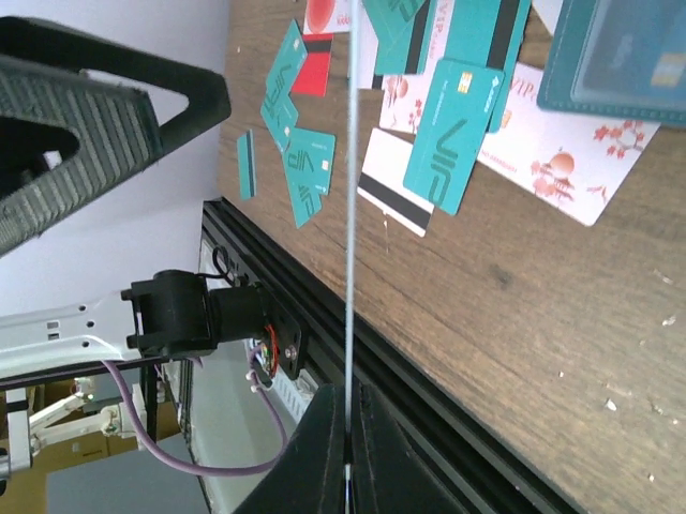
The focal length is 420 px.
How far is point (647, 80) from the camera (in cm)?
15.6
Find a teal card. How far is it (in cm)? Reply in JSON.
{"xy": [463, 93], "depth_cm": 24.8}
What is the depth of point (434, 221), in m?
0.276
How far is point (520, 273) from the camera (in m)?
0.226
